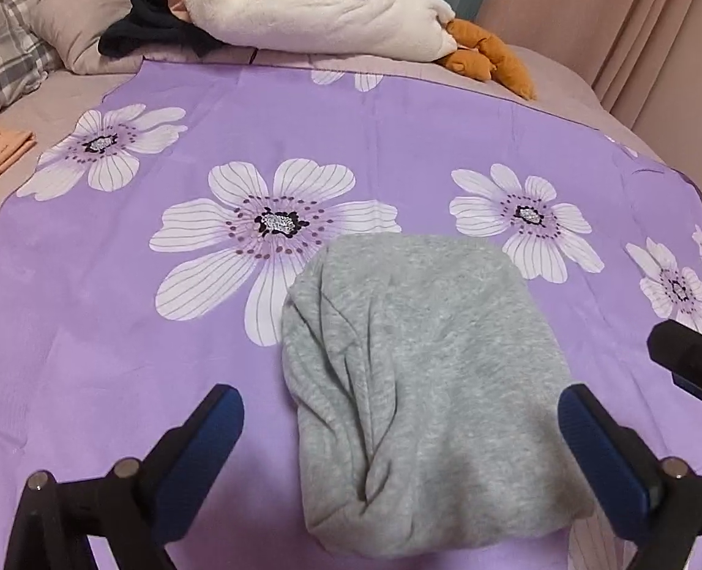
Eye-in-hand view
Does the surface at x=649, y=26 fall at a range of less than 0.6 metres from the camera?
Nope
Can you tell how far the surface at x=494, y=2 is from the camera?
1.005 metres or so.
Please tell me whether the surface at x=544, y=185 or the surface at x=698, y=488 is farther from the camera.
The surface at x=544, y=185 is farther.
camera to the surface at x=609, y=315 distance pls
Depth: 0.354 metres.
I'd like the distance from the camera to the surface at x=349, y=42.
About 0.554 metres.
Could you estimate how far the surface at x=559, y=529 is from the camera?
Approximately 0.190 metres.
How much is the distance from the surface at x=649, y=26 to the surface at x=559, y=529?
Just about 1.768 metres.
need distance the surface at x=609, y=315 to the surface at x=494, y=2
It comes to 1.268 metres.
